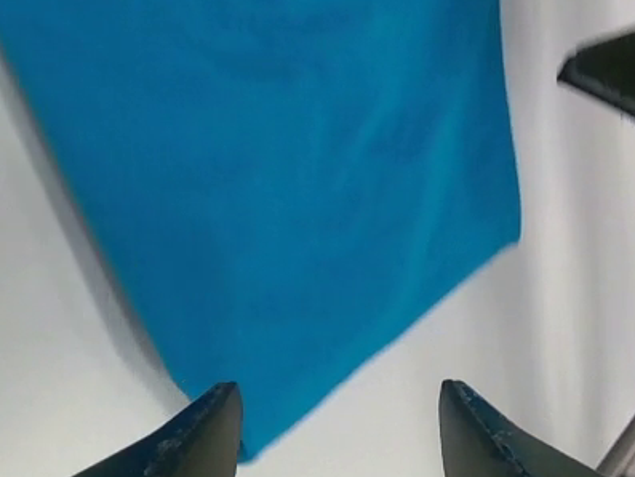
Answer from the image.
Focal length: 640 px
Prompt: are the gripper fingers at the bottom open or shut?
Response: They're open, with a clear gap between them.

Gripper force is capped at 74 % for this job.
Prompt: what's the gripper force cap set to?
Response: The gripper force cap is 74 %.

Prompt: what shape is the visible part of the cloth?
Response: roughly rectangular, set at an angle

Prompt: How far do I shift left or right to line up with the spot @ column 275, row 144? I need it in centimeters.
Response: Estimate: 2.4 centimetres left.

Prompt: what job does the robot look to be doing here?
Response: handling or folding fabric

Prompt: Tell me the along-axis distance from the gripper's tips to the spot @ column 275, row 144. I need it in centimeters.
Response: 11.4 centimetres along the approach axis.

